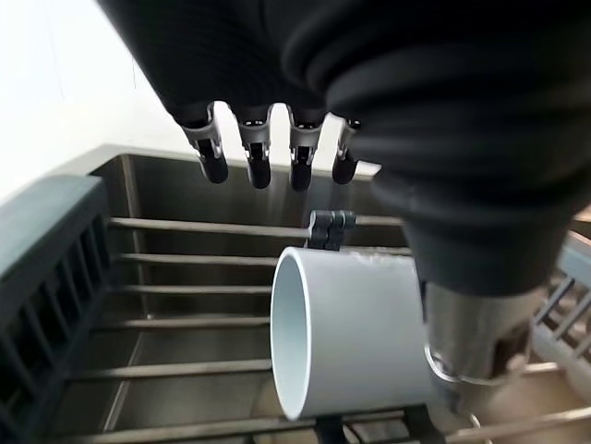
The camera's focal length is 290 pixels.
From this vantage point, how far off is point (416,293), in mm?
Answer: 129 mm.
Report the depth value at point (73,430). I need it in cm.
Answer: It's roughly 15.4 cm from the lens.
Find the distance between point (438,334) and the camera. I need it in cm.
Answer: I'd say 8.0 cm.
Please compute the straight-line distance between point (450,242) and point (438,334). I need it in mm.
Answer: That's roughly 33 mm.
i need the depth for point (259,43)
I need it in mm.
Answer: I'd estimate 66 mm.
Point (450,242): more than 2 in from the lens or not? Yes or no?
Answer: Yes.
